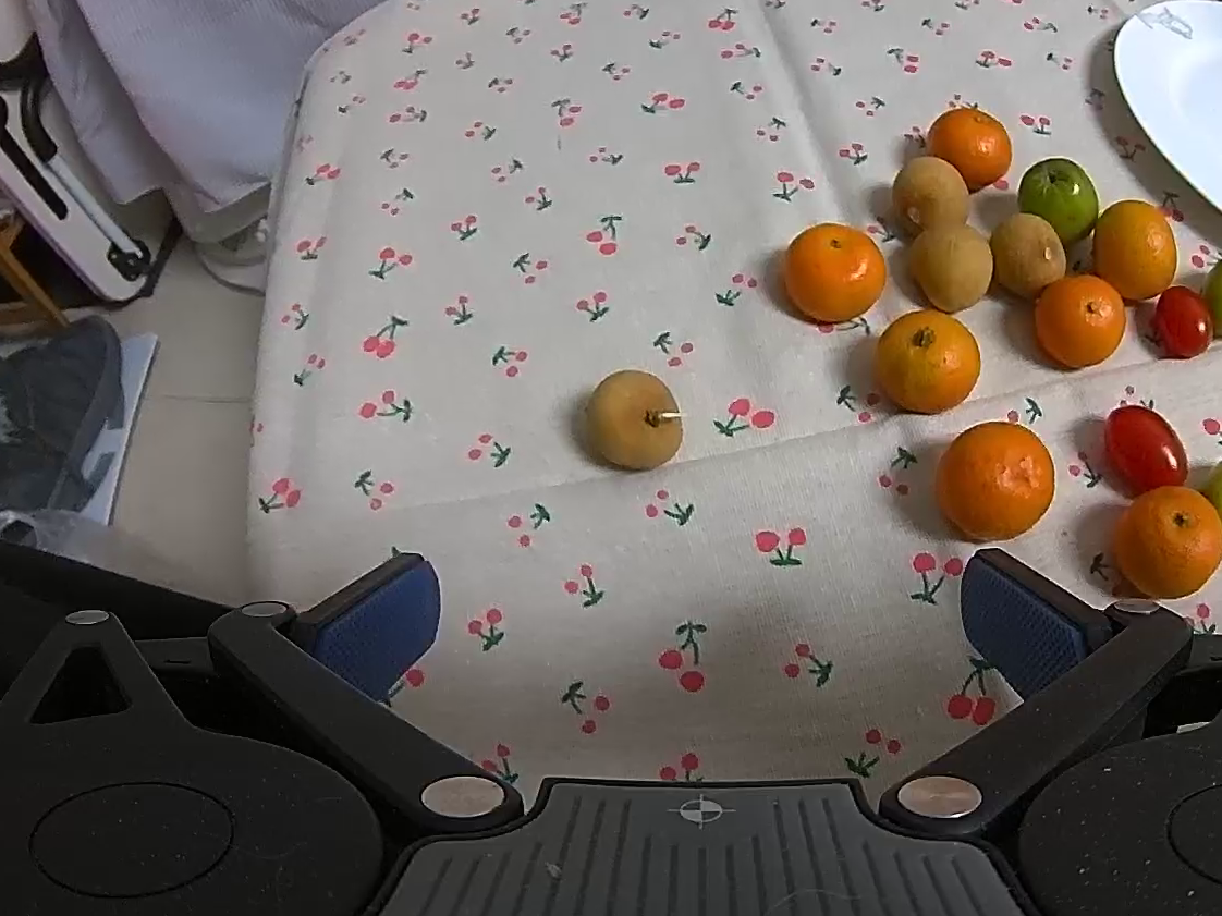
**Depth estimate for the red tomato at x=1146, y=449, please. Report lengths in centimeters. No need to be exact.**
21 centimeters

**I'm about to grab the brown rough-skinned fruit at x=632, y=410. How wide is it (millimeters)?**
27 millimeters

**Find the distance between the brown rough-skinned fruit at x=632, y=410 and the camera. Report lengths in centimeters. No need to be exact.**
23 centimeters

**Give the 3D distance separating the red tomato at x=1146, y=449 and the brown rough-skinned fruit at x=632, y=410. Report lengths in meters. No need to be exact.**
0.15 meters

